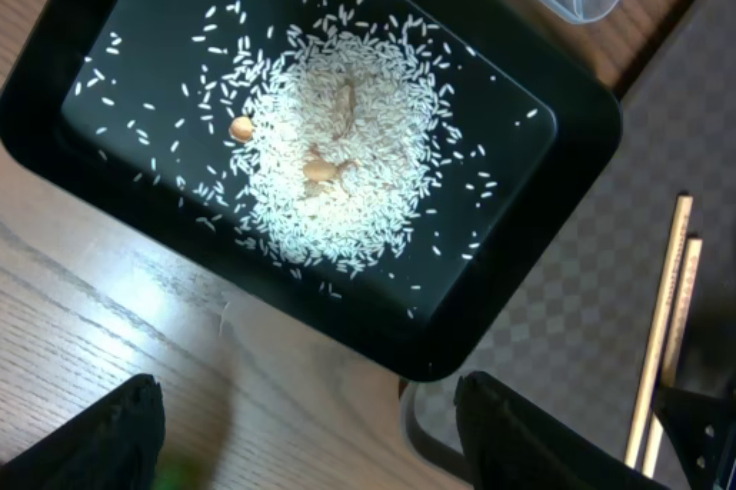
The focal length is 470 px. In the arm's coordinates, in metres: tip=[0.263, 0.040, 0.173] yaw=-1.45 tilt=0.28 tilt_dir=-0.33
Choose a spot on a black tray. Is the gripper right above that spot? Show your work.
Black tray: pixel (510, 76)
Where the gripper would land: (265, 228)
Gap right in the picture ~ 0.142 m
Gap up in the picture ~ 0.089 m
Picture right, in the arm's axes = (cos(yaw), sin(yaw)) = (cos(-1.45), sin(-1.45)) = (0.121, -0.993)
Picture up, in the arm's axes = (-sin(yaw), cos(yaw)) = (0.993, 0.121)
Move = gap right * picture right + gap up * picture up = 0.142 * (0.121, -0.993) + 0.089 * (0.993, 0.121) = (0.106, -0.130) m
New position = tip + move = (0.263, 0.040) + (0.106, -0.130) = (0.369, -0.090) m
Distance to move = sqrt(0.106**2 + (-0.130)**2) = 0.168 m
Lined up (within 0.02 m)? 0.168 >= 0.02, so no
